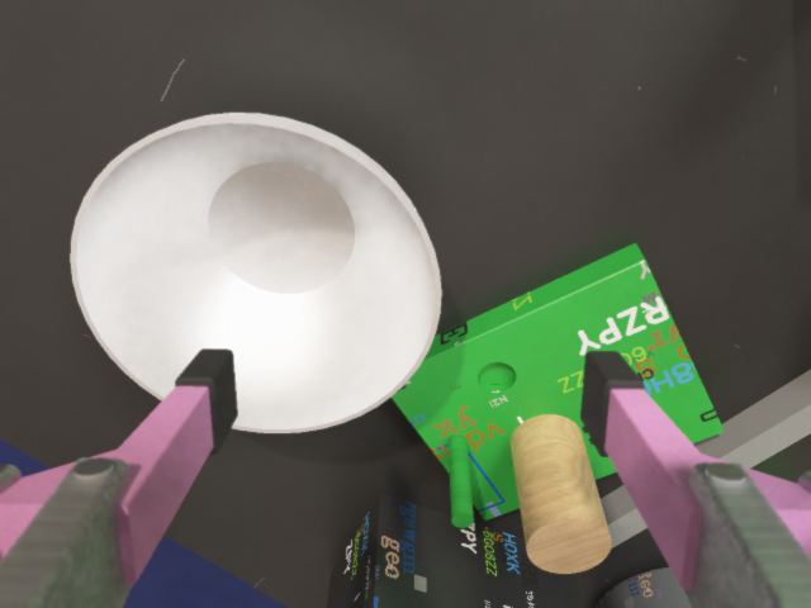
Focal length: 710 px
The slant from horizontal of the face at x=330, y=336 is 51 deg.
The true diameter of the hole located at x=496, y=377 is 1.4 cm.
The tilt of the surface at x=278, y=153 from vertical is 45 deg.
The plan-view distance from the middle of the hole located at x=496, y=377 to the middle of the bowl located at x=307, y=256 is 9.3 cm.
